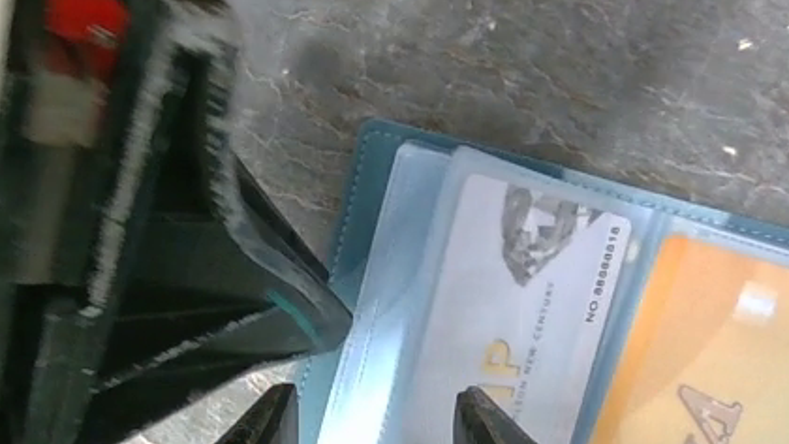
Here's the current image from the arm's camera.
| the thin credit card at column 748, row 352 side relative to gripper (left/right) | Right |
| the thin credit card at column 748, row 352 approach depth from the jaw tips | 2.8 cm |
